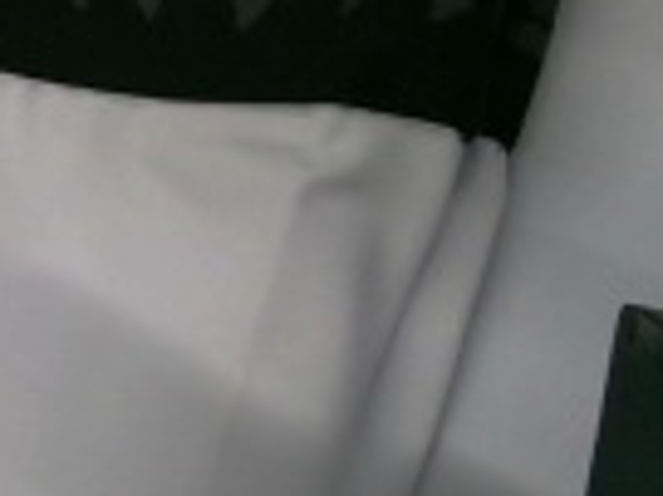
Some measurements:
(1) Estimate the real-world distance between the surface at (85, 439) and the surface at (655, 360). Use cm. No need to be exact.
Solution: They're about 7 centimetres apart.
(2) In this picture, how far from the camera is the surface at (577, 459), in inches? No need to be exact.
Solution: Roughly 5 inches from the viewpoint.
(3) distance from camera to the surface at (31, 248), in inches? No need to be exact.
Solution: Depth: 6 inches.
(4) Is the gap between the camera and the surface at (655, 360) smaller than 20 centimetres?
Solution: Yes.
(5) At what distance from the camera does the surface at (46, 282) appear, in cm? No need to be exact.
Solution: 14 centimetres or so.
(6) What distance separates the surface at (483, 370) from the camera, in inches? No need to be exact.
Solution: Around 5 inches.
